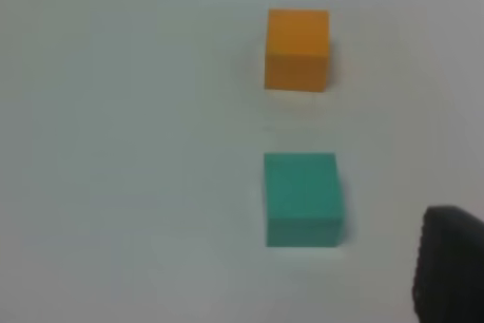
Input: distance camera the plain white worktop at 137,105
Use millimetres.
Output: 439 millimetres
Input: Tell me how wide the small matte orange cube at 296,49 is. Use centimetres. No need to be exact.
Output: 4 centimetres
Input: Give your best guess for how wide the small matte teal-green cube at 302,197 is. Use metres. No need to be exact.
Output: 0.04 metres
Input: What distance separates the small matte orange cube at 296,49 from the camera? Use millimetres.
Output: 414 millimetres
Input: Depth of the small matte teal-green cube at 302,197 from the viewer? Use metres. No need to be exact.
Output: 0.35 metres
